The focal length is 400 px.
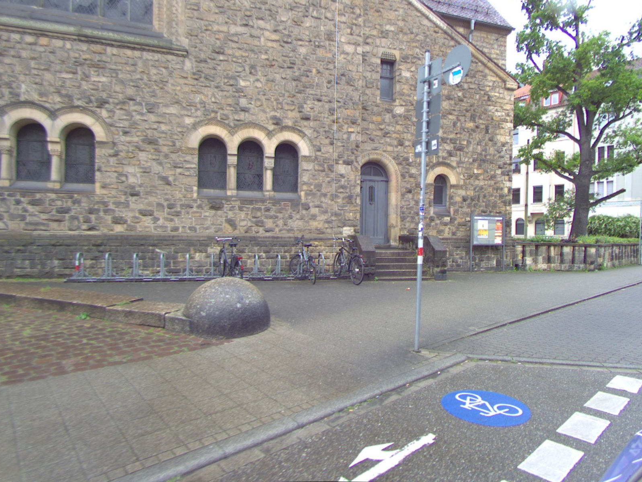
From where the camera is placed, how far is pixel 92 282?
9.37m

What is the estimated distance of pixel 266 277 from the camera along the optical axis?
10.9m

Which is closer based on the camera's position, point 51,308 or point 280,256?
point 51,308

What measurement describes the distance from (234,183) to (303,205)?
2040 mm

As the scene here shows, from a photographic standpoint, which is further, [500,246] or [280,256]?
[500,246]

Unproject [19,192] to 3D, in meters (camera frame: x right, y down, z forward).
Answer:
(-7.22, -1.12, 9.68)

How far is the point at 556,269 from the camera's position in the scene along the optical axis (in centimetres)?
1529

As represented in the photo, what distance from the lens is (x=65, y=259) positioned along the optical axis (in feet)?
32.3

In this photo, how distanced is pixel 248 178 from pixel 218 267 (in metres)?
2.63

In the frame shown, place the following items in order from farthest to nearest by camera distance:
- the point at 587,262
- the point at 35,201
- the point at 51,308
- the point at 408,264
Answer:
1. the point at 587,262
2. the point at 408,264
3. the point at 35,201
4. the point at 51,308

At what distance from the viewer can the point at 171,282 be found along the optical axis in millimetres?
9620

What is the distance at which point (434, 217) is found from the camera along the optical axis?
45.5ft

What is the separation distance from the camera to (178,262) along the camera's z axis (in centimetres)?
1054

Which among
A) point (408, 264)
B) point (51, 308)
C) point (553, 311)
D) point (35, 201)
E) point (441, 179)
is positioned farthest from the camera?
point (441, 179)

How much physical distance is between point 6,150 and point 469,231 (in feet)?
45.3

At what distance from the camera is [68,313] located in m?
6.23

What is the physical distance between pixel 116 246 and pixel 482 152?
1223cm

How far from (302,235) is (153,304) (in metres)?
5.41

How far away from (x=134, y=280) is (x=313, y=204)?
16.6 feet

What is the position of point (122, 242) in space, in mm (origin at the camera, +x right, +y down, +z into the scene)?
(-5008, 21, 10184)

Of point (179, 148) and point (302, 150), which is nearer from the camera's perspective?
point (179, 148)

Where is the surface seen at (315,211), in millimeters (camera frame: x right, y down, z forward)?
(-155, -827, 11659)

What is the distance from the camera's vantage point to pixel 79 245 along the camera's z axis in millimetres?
9956
